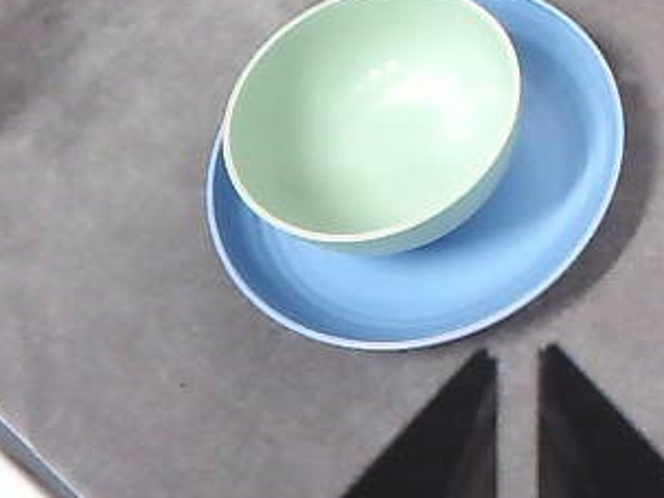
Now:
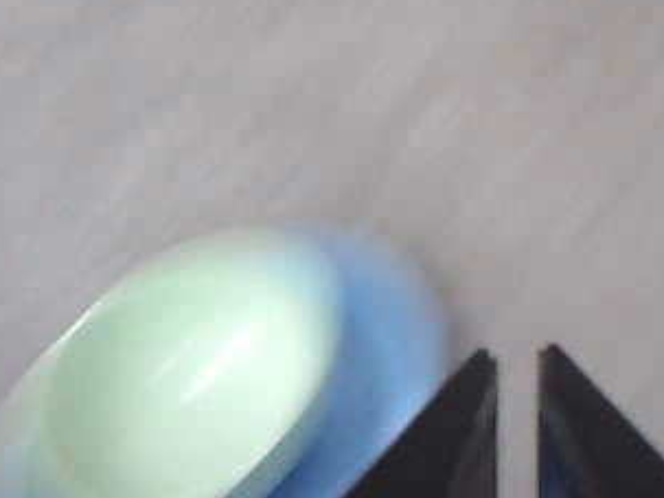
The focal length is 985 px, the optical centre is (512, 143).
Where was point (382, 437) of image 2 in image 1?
[574, 182]
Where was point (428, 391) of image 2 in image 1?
[623, 141]
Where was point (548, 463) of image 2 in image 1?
on the gripper
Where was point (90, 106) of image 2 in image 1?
out of view
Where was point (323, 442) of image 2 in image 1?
[513, 180]
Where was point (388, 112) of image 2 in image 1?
out of view
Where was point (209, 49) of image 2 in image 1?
out of view
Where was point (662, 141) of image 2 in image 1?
out of view
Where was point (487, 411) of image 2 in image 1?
on the gripper
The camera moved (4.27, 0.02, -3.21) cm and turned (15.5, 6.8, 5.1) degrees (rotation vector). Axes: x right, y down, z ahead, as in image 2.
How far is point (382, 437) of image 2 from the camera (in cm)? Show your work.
Match in image 1: (574, 182)
Lens distortion: small
Without the rotation = (574, 182) rotated by (-15.5, -6.8, -5.1) degrees = (472, 458)
Shift in x = 472 − 382 = 90 px
Pixels from centre = 472 − 512 = -40 px
Depth = (focal length × move right − pixels from centre × move ahead) ÷ shift = (985 × 4.27 − (-40) × (-3.21)) ÷ 90 = (4205.95 − 128.4) ÷ 90 = 4077.55 ÷ 90 = 45.3 cm
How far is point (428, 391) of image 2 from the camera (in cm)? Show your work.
Match in image 1: (623, 141)
Lens distortion: small
Without the rotation = (623, 141) rotated by (-15.5, -6.8, -5.1) degrees = (518, 408)
Shift in x = 518 − 428 = 90 px
Pixels from centre = 518 − 512 = 6 px
Depth = (focal length × move right − pixels from centre × move ahead) ÷ shift = (985 × 4.27 − 6 × (-3.21)) ÷ 90 = (4205.95 − (-19.26)) ÷ 90 = 4225.21 ÷ 90 = 46.9 cm
